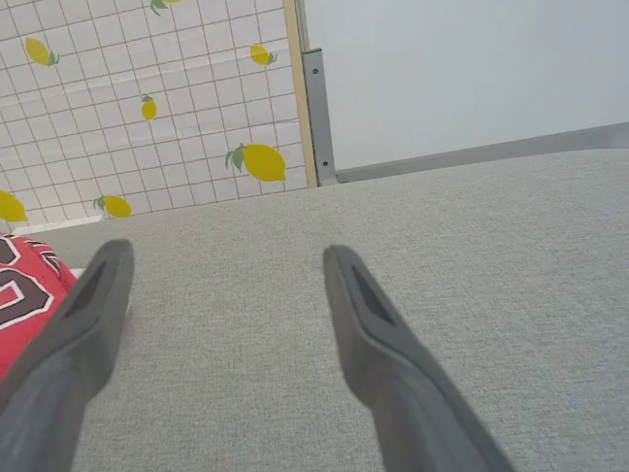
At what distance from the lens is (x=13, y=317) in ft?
0.769

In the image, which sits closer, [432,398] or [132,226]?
[432,398]

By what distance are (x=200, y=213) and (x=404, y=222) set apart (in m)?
0.191

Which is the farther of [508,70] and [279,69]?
[508,70]

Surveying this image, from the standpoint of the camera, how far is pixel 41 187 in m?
0.942

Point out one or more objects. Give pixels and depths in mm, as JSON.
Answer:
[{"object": "lemon-patterned partition", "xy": [56, 106], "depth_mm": 860}, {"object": "grey padded table", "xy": [560, 302], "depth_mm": 309}]

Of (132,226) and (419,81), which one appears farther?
(419,81)

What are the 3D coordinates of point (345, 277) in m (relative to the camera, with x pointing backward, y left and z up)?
(-0.100, -0.006, -0.008)

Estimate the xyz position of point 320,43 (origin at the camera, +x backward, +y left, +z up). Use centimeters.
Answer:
(-103.4, -1.6, 41.3)

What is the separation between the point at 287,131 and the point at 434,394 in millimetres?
900

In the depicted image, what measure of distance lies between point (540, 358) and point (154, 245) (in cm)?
28.9

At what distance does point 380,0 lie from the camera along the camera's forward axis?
39.63 inches

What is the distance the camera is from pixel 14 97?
84.1 cm

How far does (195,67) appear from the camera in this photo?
2.821ft

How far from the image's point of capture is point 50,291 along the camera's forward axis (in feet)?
0.856

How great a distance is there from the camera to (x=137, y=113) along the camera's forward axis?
34.96 inches

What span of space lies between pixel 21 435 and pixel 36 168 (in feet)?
3.377

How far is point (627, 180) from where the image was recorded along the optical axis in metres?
0.441
